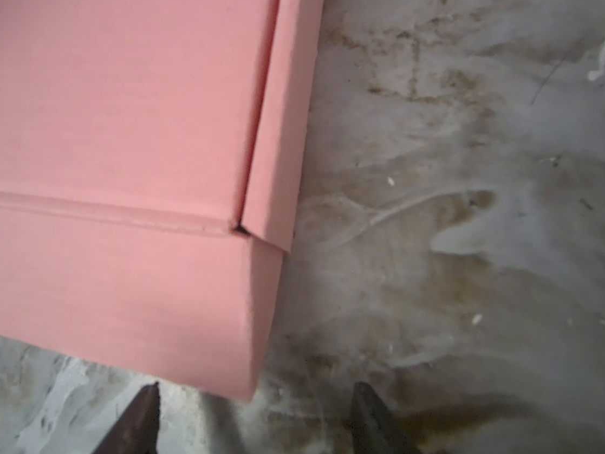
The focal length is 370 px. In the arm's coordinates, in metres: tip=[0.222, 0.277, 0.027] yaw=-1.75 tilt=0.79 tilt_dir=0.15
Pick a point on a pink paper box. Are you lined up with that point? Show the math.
Pink paper box: at (56, 167)
Spot straight below the gripper: (263, 393)
Offset right in the picture ≈ -0.041 m
Offset up in the picture ≈ 0.054 m
Picture right, in the arm's axes = (cos(yaw), sin(yaw)) = (cos(-1.75), sin(-1.75)) = (-0.178, -0.984)
Picture up, in the arm's axes = (-sin(yaw), cos(yaw)) = (0.984, -0.178)
Move = offset right · picture right + offset up · picture up = -0.041 · (-0.178, -0.984) + 0.054 · (0.984, -0.178) = (0.060, 0.031) m
New position = tip + move = (0.222, 0.277) + (0.060, 0.031) = (0.282, 0.308) m
Distance to move = √(0.060² + 0.031²) = 0.068 m
Lined up (within 0.02 m)? 0.068 ≥ 0.02, so no
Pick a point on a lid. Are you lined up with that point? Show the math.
Lid: at (63, 49)
Spot straight below the gripper: (263, 393)
Offset right in the picture ≈ -0.043 m
Offset up in the picture ≈ 0.086 m
Picture right, in the arm's axes = (cos(yaw), sin(yaw)) = (cos(-1.75), sin(-1.75)) = (-0.178, -0.984)
Picture up, in the arm's axes = (-sin(yaw), cos(yaw)) = (0.984, -0.178)
Move = offset right · picture right + offset up · picture up = -0.043 · (-0.178, -0.984) + 0.086 · (0.984, -0.178) = (0.092, 0.027) m
New position = tip + move = (0.222, 0.277) + (0.092, 0.027) = (0.314, 0.304) m
Distance to move = √(0.092² + 0.027²) = 0.096 m
Lined up (within 0.02 m)? 0.096 ≥ 0.02, so no
